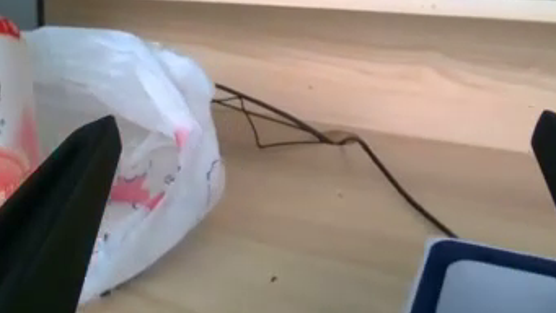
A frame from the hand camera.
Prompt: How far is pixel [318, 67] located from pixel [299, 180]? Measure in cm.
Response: 17.2

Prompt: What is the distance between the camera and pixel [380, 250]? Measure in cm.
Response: 40.6

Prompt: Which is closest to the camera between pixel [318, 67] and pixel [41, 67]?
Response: pixel [41, 67]

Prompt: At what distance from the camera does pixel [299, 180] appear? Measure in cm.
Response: 52.0

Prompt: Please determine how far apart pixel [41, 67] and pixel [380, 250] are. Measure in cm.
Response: 33.0

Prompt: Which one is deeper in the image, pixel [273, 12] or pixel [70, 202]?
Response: pixel [273, 12]

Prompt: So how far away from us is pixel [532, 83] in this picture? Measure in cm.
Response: 53.1

